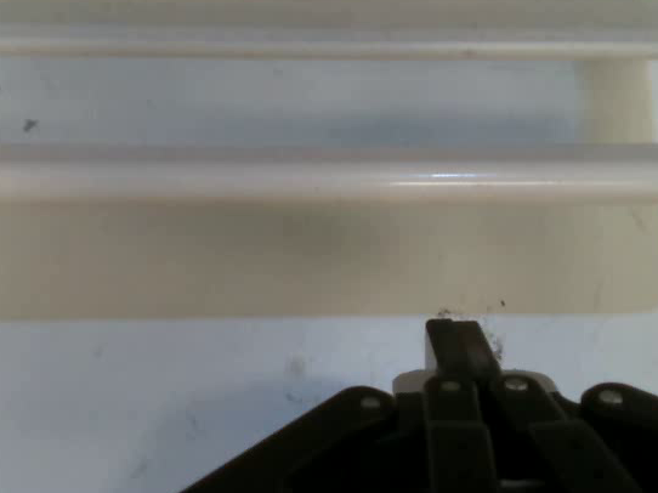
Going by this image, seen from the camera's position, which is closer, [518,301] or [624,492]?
[624,492]

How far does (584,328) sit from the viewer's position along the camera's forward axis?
0.34 meters

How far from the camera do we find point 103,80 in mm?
374

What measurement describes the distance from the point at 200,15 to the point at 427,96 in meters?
0.13

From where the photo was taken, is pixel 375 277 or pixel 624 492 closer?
pixel 624 492

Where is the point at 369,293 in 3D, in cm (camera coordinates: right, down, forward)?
(1.9, 2.2, 34.0)

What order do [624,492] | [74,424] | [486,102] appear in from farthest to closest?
1. [486,102]
2. [74,424]
3. [624,492]

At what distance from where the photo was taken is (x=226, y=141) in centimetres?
36.5

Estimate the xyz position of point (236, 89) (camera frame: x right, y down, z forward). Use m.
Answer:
(-0.048, -0.081, 0.376)

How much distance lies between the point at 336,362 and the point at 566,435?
0.22 m

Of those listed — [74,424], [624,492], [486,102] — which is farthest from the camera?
[486,102]

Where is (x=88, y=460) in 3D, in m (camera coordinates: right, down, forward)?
(-0.100, 0.089, 0.309)

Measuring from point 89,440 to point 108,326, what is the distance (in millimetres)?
49

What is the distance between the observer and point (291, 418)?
31.9 centimetres

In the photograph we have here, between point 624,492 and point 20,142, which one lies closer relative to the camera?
point 624,492

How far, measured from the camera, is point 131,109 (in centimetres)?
36.9

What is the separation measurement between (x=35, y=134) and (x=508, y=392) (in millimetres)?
299

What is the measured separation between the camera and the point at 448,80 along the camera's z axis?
383 millimetres

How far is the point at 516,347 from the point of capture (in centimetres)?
33.4

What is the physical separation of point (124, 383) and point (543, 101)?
0.25 m

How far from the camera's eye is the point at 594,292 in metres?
0.35

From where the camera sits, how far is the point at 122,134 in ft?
1.19
